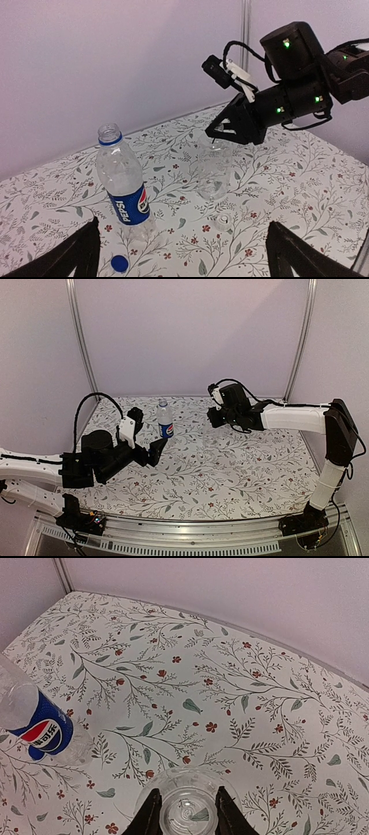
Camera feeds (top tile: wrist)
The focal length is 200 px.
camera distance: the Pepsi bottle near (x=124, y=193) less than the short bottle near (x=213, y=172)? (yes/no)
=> yes
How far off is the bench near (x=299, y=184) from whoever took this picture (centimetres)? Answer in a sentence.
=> From where the picture was taken, the bench near (x=299, y=184) is about 42.4 centimeters away.
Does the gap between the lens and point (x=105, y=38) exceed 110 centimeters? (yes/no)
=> no
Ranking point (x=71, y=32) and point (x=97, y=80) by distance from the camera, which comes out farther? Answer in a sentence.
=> Of the pair point (x=71, y=32) and point (x=97, y=80), the one farther out is point (x=97, y=80).
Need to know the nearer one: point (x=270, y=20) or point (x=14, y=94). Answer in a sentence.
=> Out of point (x=270, y=20) and point (x=14, y=94), closest to the camera is point (x=14, y=94).
